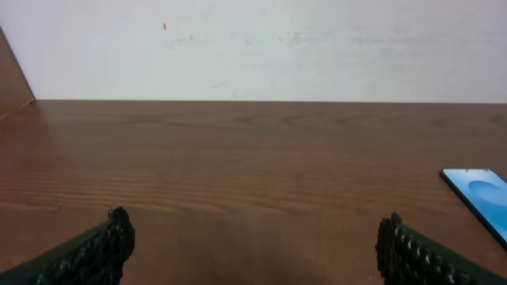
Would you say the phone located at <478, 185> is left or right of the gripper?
right
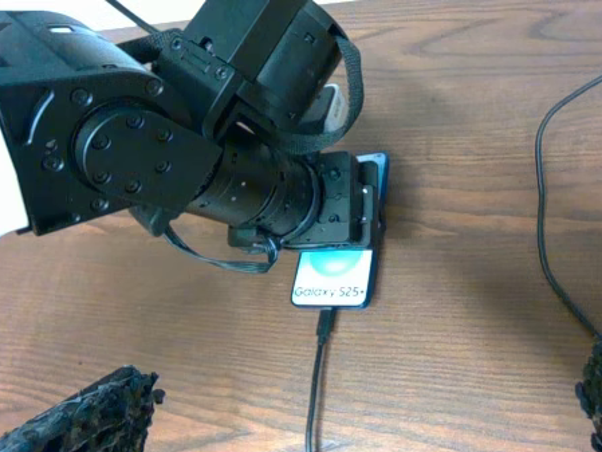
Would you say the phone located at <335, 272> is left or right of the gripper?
left
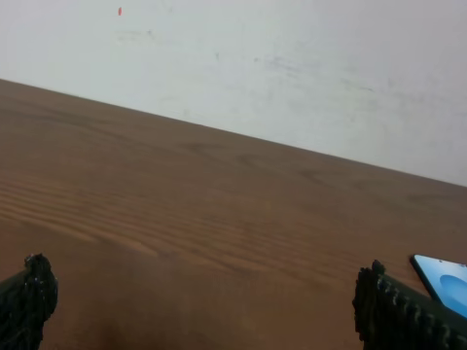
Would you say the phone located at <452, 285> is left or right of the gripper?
right
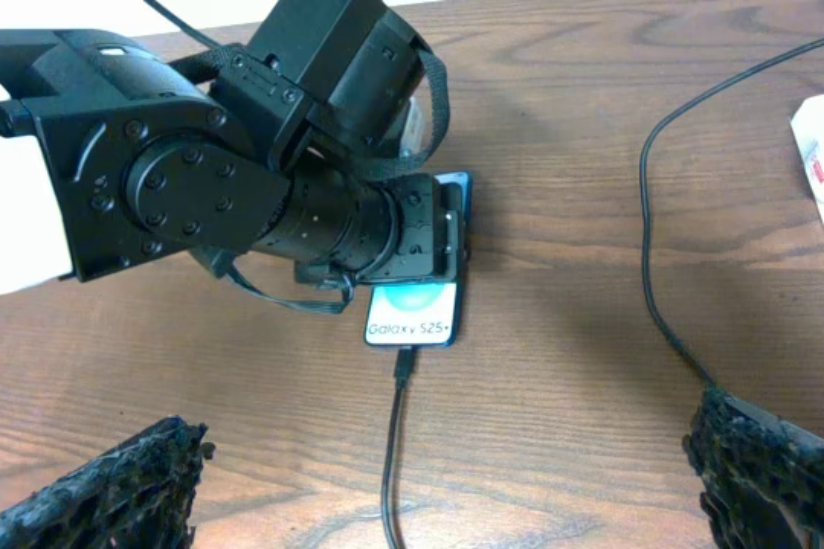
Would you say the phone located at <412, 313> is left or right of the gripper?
left
